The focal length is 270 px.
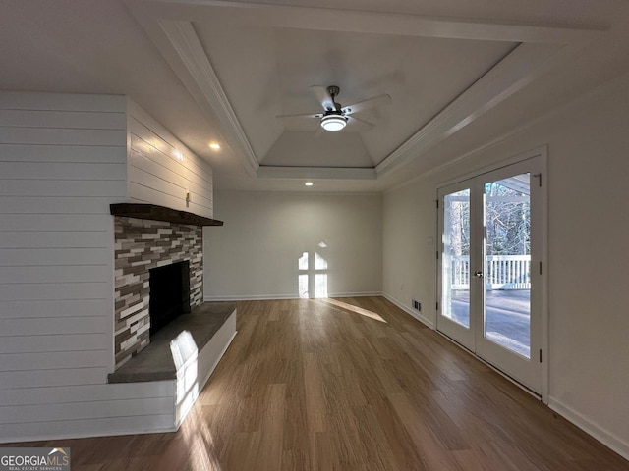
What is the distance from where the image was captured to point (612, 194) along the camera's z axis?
1.77 m

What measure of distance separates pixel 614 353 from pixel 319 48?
308cm

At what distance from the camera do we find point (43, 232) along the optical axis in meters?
1.86

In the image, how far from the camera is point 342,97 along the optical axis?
296 cm

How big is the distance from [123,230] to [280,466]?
6.23ft

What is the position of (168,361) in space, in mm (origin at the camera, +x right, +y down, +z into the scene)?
(-1088, 942, 2041)

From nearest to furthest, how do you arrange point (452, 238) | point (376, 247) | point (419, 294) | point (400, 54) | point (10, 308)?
point (10, 308), point (400, 54), point (452, 238), point (419, 294), point (376, 247)

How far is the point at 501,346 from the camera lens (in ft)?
8.92

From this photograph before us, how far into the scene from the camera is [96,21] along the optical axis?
4.19 ft

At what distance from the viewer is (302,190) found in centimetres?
565

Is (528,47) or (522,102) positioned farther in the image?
(522,102)

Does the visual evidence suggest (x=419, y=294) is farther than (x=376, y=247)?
No

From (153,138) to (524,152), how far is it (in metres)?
3.22

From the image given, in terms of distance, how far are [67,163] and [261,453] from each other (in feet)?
7.64

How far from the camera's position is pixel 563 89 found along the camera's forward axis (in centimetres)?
182

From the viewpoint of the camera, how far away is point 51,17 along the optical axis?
1245 mm

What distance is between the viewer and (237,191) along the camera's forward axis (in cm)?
566

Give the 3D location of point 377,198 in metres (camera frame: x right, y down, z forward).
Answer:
(1.39, -0.81, 6.01)

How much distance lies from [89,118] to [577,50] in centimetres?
298

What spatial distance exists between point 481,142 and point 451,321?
221 cm

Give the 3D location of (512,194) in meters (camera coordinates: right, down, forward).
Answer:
(1.90, -0.39, 2.63)

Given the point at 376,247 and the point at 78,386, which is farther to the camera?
the point at 376,247

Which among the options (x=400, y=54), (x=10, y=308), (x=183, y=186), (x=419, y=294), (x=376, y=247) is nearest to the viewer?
(x=10, y=308)
